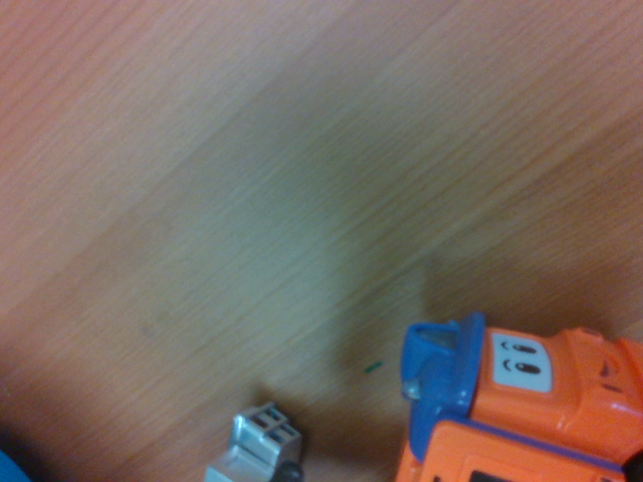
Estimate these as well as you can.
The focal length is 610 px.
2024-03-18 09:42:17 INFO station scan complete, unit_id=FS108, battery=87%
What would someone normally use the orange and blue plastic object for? Playing, as a child's toy
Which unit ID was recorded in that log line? FS108
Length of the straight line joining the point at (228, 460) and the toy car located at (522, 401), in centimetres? About 7.1 cm.
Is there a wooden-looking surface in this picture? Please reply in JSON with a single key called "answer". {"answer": "yes"}
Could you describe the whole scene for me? A bright orange and blue plastic toy with a cartoon face sits in the lower right of a wood-grain surface. Near the bottom is part of a small silver-grey object, and a bit of something blue peeks in at the lower left corner. The rest of the surface is mostly bare, apart from a tiny green speck.
